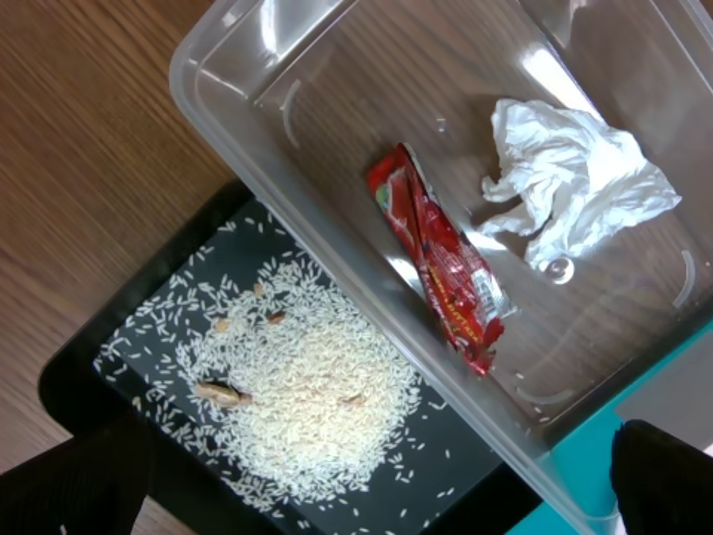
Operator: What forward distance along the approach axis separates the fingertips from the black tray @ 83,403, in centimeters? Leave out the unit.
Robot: 15.7
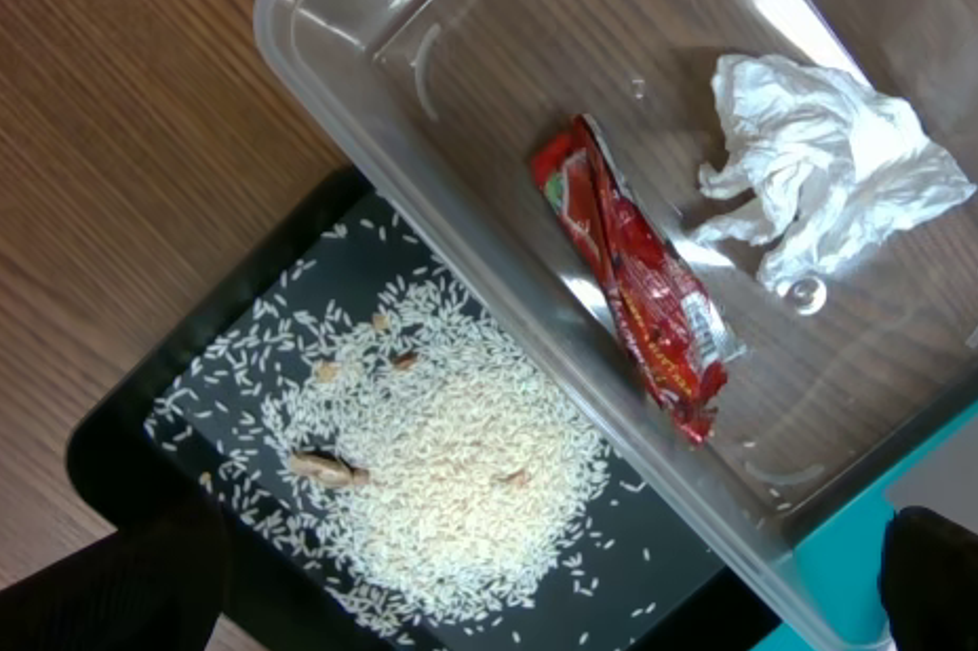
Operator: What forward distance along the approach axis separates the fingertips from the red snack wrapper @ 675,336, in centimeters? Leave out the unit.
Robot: 17.6
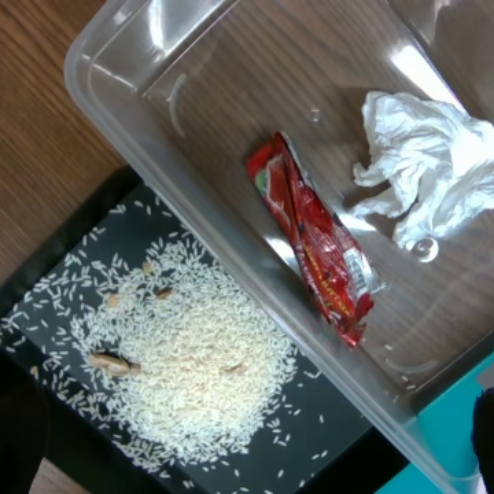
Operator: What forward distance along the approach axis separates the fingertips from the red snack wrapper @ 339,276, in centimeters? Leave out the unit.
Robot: 17.6
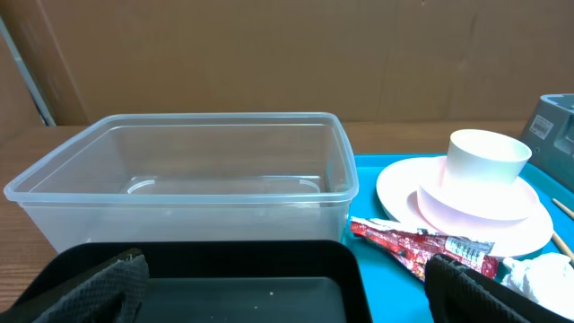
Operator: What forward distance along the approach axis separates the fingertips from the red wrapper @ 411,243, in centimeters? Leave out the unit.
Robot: 14.8
